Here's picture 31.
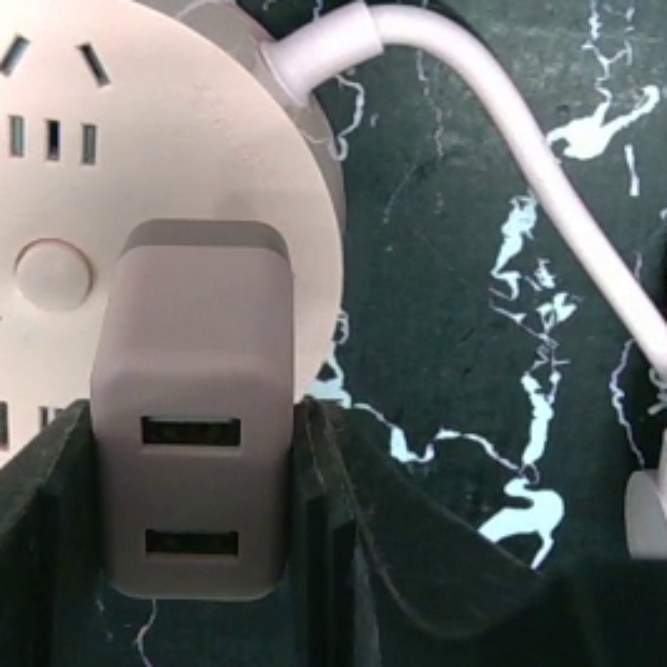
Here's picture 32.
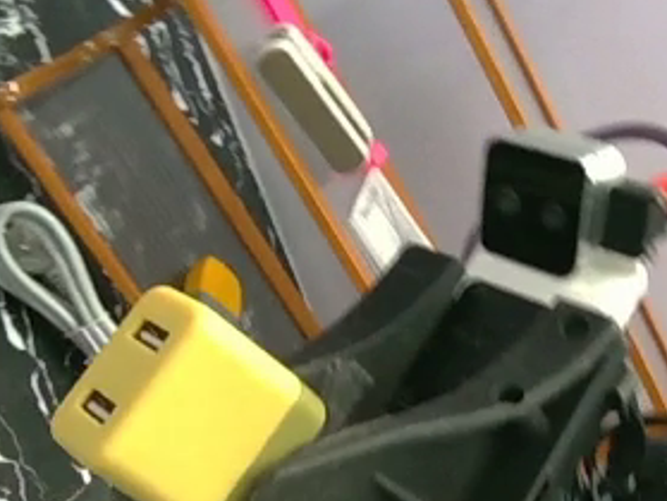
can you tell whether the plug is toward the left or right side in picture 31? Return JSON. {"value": "left"}
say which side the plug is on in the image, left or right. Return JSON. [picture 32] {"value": "left"}
